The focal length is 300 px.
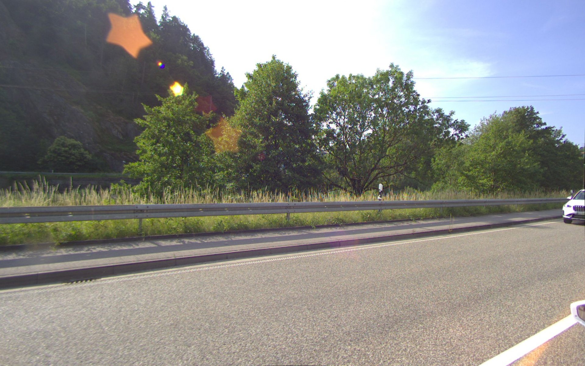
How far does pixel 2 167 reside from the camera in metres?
63.0

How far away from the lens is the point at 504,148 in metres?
28.4

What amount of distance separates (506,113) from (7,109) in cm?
9313

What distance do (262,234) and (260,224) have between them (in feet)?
2.54

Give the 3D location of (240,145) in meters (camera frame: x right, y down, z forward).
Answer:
(-3.52, -2.50, 19.58)

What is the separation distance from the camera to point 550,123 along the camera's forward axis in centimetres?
4836

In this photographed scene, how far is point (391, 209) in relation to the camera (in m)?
11.8

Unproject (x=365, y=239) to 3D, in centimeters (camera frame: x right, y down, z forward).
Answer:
(194, 143, 826)

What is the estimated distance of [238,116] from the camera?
2066 cm

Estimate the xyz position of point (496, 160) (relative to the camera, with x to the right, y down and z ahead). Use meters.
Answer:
(18.26, -2.12, 27.20)

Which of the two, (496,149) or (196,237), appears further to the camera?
(496,149)

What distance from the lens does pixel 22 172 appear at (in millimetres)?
55975

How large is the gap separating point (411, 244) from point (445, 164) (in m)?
37.5

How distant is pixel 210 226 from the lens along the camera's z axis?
769cm

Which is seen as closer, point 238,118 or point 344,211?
point 344,211

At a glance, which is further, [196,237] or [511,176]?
[511,176]

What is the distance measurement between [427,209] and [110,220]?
11572 mm

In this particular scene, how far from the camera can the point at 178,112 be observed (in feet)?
62.1

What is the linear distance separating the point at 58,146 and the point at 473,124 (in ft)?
268

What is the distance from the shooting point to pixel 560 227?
11364 mm

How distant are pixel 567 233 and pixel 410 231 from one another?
5524 millimetres

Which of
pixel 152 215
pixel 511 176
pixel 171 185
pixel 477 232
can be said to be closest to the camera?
pixel 152 215

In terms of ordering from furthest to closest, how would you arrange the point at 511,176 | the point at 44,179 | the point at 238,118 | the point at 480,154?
the point at 44,179 → the point at 480,154 → the point at 511,176 → the point at 238,118
